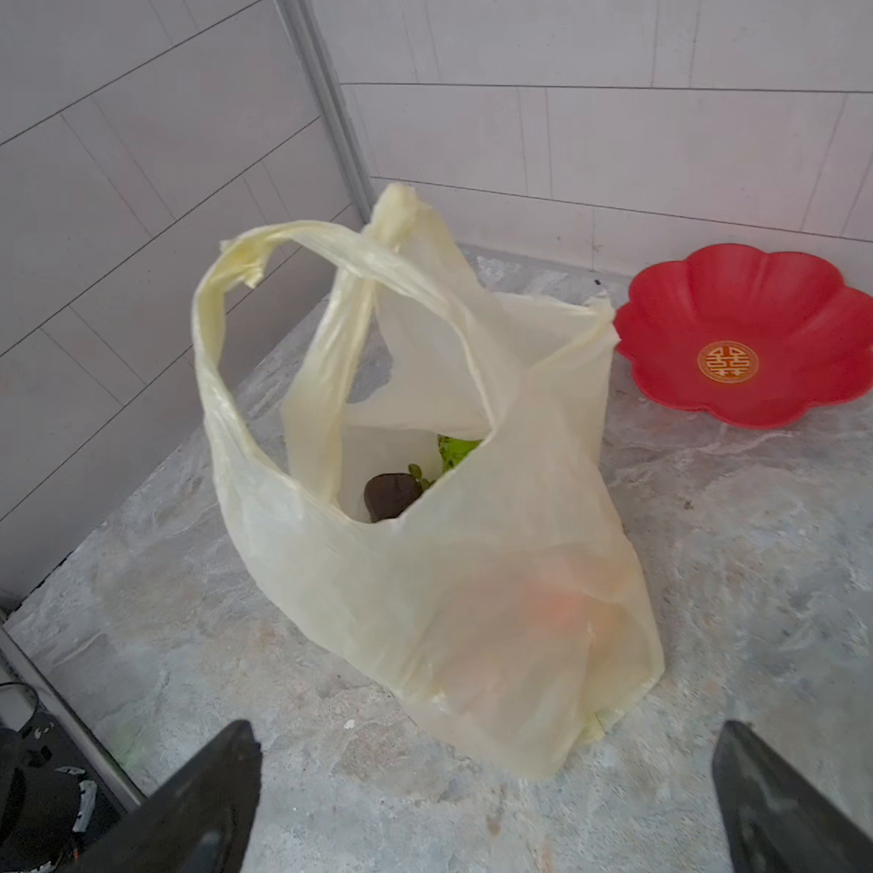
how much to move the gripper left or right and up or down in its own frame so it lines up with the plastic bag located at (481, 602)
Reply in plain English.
Move the gripper 0.2 centimetres to the left and 9.2 centimetres down.

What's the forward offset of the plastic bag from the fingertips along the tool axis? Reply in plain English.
Close to 14.2 centimetres.

